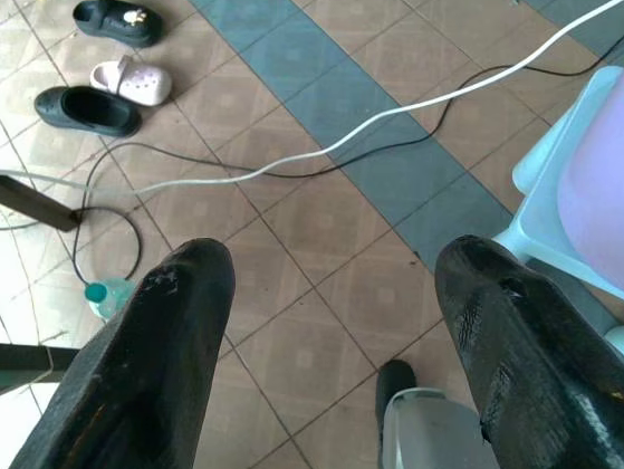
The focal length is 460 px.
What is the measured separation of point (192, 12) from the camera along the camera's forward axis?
3.428 feet

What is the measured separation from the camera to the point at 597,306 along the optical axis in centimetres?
75.1

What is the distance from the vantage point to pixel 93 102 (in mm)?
968

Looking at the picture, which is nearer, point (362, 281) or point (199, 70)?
point (362, 281)

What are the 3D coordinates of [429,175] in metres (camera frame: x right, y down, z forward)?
(0.223, -0.112, 0.864)

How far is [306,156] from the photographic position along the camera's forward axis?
0.91 meters

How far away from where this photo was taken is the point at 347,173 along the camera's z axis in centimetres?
88.6

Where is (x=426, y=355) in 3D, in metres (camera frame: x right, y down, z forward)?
(0.194, 0.206, 0.767)

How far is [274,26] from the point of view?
1004 mm

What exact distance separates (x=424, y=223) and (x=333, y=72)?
1.251ft

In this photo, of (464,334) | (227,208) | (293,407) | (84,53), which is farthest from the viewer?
(84,53)

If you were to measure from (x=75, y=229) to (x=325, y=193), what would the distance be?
52.8 centimetres

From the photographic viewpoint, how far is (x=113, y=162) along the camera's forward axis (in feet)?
3.16

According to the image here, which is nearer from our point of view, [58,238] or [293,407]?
[293,407]

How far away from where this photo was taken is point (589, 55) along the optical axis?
2.924ft

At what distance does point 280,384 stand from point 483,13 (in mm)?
851

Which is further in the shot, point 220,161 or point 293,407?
point 220,161

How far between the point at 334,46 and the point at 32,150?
71.3cm

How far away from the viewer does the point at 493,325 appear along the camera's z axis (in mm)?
72

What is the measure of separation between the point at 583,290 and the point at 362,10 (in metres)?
0.72

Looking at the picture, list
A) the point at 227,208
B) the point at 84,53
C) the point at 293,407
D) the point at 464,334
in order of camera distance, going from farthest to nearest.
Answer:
the point at 84,53
the point at 227,208
the point at 293,407
the point at 464,334

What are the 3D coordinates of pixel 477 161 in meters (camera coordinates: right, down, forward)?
(0.314, -0.139, 0.860)

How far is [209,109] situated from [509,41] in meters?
0.64
